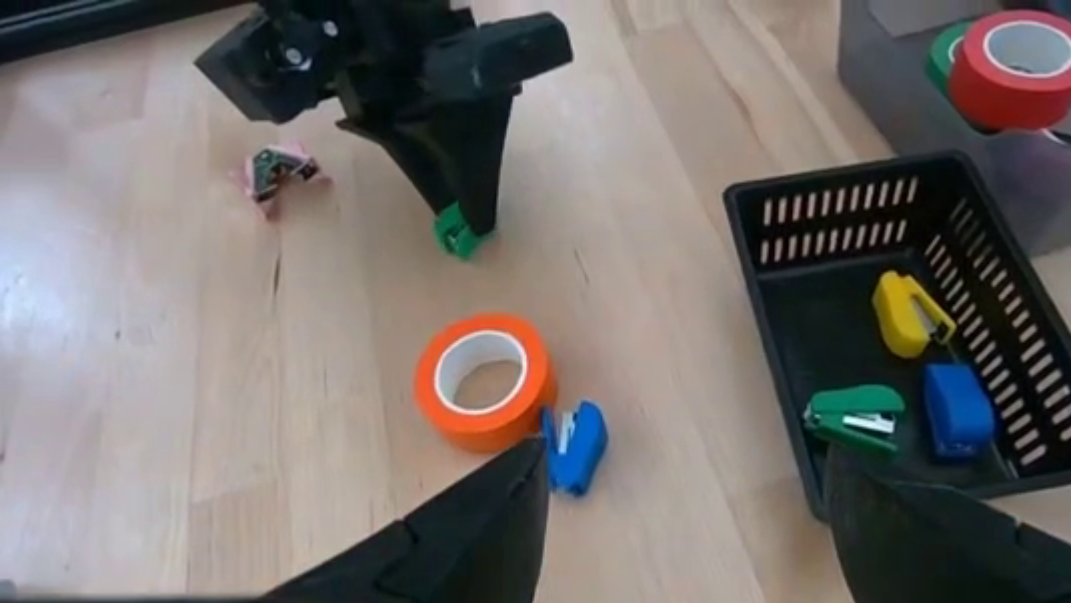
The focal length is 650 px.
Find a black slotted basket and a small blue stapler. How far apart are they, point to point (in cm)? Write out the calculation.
Black slotted basket: pixel (1035, 371), depth ≈ 25.4 cm
Small blue stapler: pixel (575, 445), depth ≈ 27.6 cm
Difference in the image plane ≈ 18.6 cm
Depth difference = 27.6 − 25.4 = 2.2 cm
Straight-line distance = √(difference in the image plane² + depth difference²) = √(18.6² + 2.2²) = 18.7 cm
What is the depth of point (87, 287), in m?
0.367
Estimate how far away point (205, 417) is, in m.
0.318
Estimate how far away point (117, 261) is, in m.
0.375
